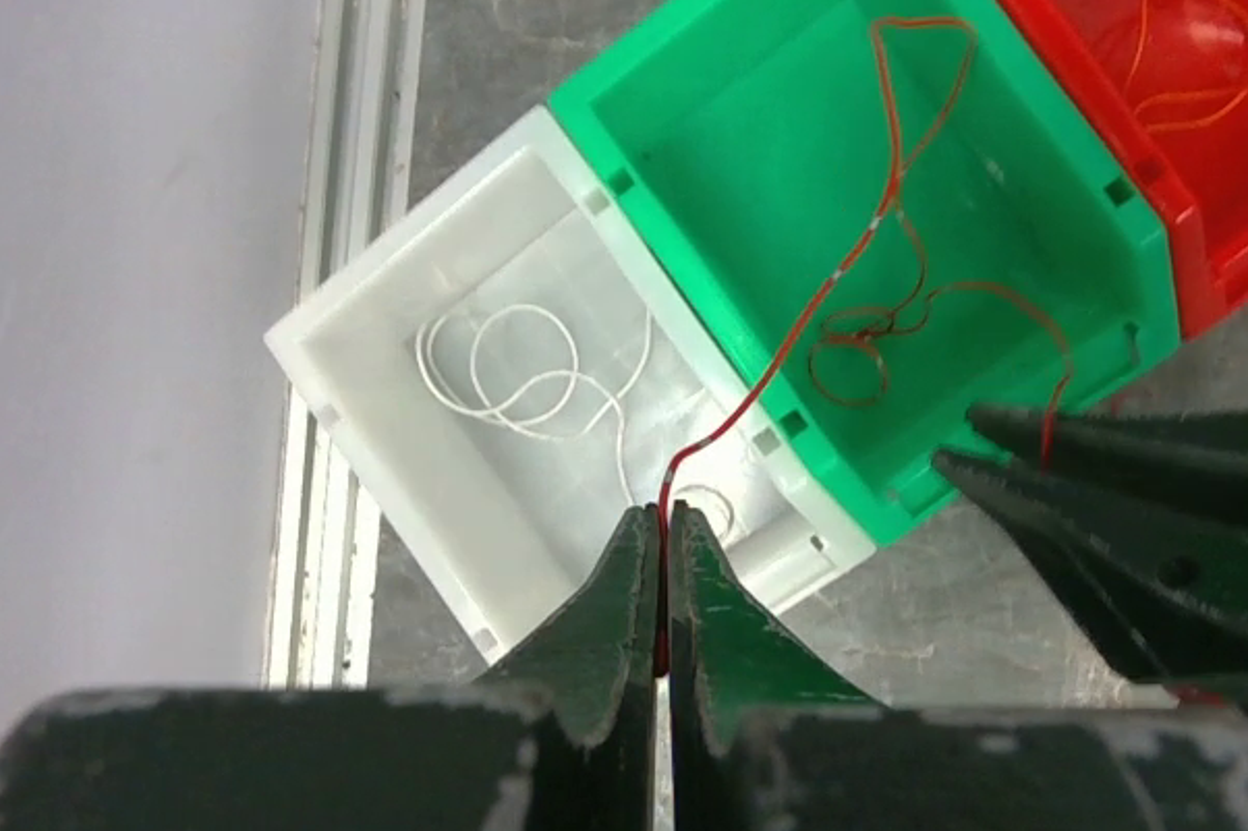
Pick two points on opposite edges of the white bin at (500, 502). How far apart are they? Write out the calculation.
Real span ≈ 11.9 cm
Edge pixels: (369, 491), (664, 274)
Span in the image = √((664 − 369)² + (491 − 274)²) = 366 px
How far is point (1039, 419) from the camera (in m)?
0.241
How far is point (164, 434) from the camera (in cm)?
35.2
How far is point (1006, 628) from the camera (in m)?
0.339
